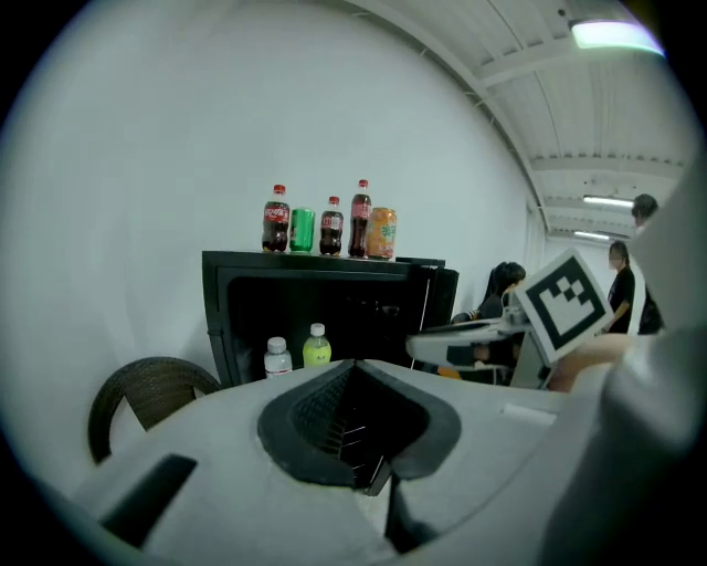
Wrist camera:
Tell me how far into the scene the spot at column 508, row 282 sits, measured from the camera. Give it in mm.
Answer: 944 millimeters
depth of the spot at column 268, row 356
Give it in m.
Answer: 0.333 meters
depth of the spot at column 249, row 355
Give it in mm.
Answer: 271 millimeters
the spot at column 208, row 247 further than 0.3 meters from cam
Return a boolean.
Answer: true
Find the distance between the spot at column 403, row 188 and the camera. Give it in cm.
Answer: 76.7 centimeters
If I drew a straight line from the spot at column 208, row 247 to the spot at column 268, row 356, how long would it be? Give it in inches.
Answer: 17.3 inches
